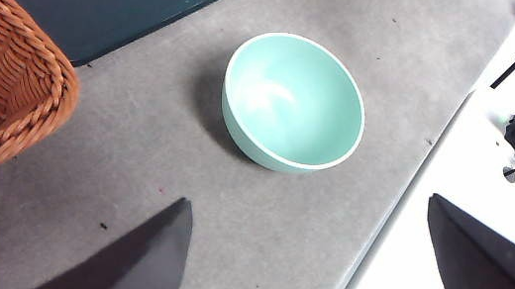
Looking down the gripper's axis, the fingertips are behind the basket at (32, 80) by 6 inches.
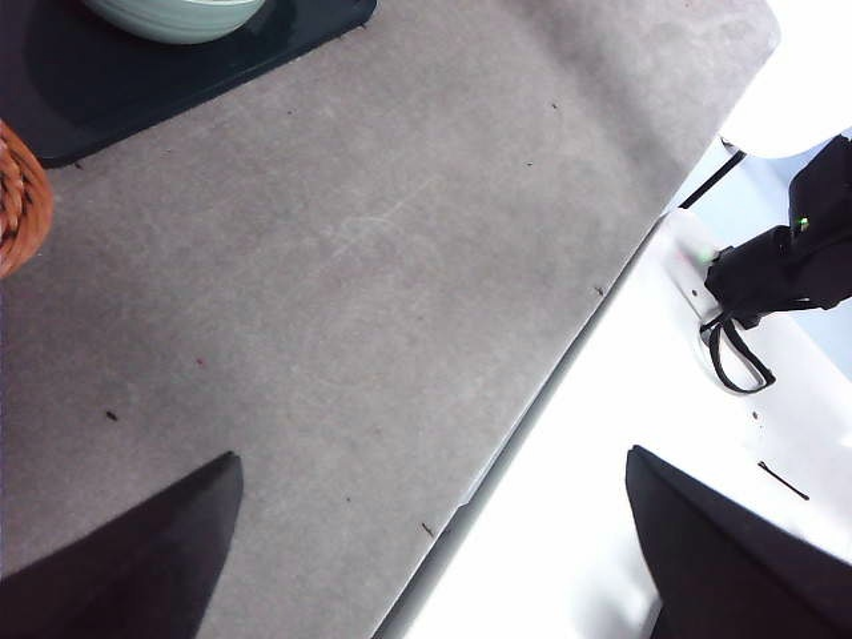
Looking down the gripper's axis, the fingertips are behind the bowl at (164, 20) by 8 inches.
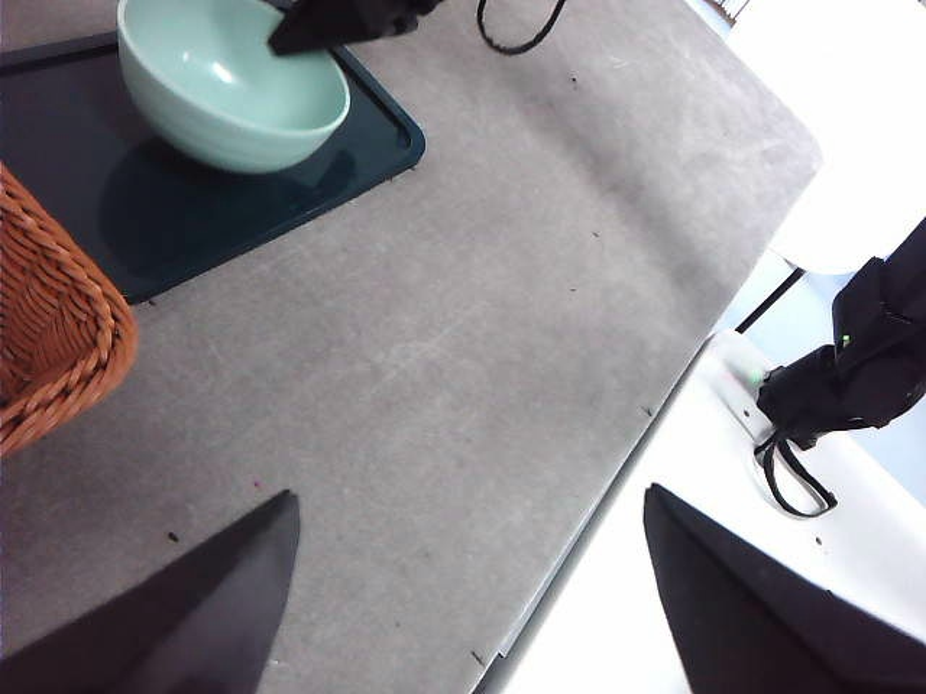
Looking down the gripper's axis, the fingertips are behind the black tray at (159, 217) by 10 inches.
